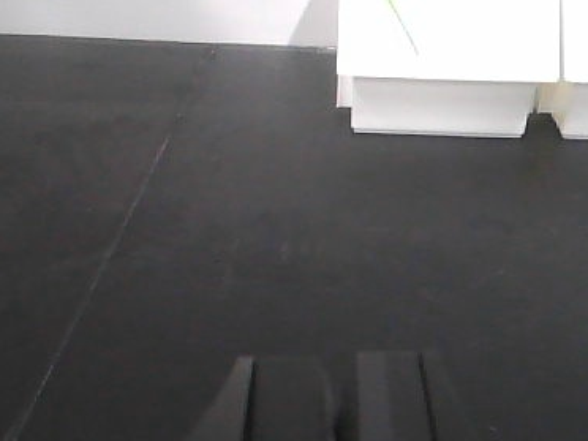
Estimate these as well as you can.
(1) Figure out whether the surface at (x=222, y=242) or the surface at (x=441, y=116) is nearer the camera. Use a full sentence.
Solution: When the surface at (x=441, y=116) and the surface at (x=222, y=242) are compared by distance to the camera, the closer is the surface at (x=222, y=242).
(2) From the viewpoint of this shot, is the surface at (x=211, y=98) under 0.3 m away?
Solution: No.
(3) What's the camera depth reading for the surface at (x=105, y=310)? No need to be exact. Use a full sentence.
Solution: The surface at (x=105, y=310) is at a depth of 0.40 m.
